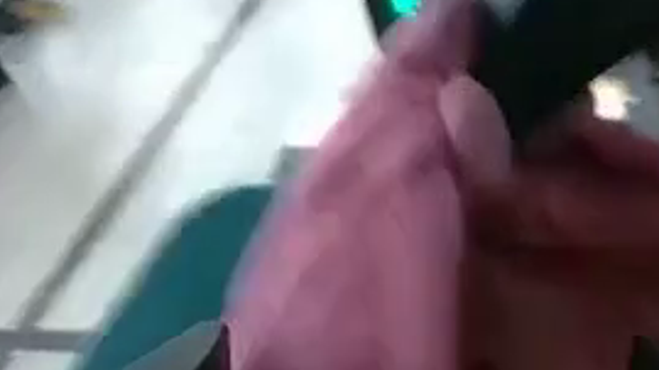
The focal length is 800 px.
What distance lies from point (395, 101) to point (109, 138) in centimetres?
306.2

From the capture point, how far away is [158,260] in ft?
1.848

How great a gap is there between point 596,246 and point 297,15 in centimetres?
340.7

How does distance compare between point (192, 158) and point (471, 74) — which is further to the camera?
point (192, 158)

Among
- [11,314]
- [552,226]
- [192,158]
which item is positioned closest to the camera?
[552,226]

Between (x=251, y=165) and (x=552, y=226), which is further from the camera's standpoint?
(x=251, y=165)

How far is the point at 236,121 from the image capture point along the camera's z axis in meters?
2.889

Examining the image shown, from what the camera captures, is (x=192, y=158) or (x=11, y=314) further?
(x=192, y=158)

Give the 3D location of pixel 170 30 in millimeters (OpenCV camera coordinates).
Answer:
(-722, -702, 3745)

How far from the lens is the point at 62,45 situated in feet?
13.173

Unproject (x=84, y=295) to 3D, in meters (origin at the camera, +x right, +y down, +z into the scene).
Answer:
(-0.703, 0.321, 2.326)

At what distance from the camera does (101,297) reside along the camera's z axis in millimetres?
2290

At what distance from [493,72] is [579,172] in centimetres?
2.4

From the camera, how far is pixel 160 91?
10.759 ft

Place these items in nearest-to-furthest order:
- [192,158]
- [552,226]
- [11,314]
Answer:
[552,226] < [11,314] < [192,158]

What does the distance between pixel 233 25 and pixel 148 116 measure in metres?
0.693

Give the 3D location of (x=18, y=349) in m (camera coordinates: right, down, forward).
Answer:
(-0.851, 0.453, 2.211)

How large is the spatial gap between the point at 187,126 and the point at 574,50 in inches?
113.38

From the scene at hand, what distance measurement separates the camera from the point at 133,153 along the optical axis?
2.923m

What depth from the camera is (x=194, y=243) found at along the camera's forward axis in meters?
0.588

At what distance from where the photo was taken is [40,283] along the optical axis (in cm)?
243.2

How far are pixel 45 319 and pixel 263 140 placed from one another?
0.903 metres

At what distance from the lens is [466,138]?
134mm
